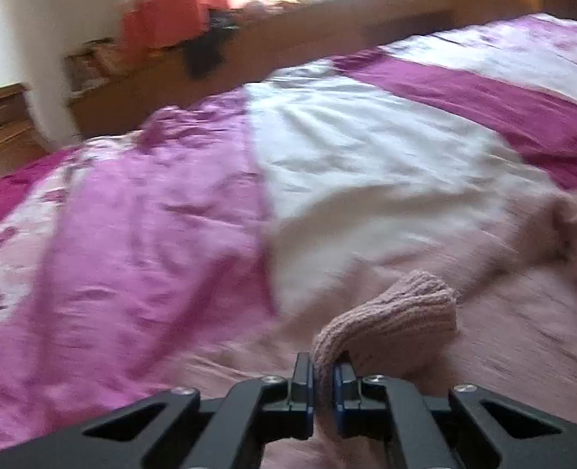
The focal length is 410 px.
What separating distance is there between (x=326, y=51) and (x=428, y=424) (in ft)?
7.57

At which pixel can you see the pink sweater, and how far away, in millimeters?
(561,341), 181 millimeters

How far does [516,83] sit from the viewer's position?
0.60 metres

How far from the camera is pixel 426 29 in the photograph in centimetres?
209.8

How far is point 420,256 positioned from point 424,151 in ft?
0.68

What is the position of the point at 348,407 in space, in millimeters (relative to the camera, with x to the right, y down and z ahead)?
(15, 44, 97)

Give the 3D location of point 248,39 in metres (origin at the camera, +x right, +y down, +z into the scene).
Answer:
(-0.229, -1.069, 2.058)

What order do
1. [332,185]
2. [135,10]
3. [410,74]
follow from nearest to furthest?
[332,185], [410,74], [135,10]

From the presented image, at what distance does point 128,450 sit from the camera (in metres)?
0.06

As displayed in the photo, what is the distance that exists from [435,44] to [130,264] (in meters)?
1.14

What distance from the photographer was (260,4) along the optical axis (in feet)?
7.18

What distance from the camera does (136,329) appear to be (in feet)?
1.12

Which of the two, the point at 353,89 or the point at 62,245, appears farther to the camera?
the point at 353,89

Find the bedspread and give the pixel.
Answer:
(122, 253)

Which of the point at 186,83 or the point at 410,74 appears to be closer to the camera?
the point at 410,74

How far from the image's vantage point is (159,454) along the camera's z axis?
0.222 feet

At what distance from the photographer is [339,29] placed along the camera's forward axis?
2085 millimetres

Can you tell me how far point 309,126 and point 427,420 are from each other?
656mm

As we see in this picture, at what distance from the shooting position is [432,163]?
438 millimetres
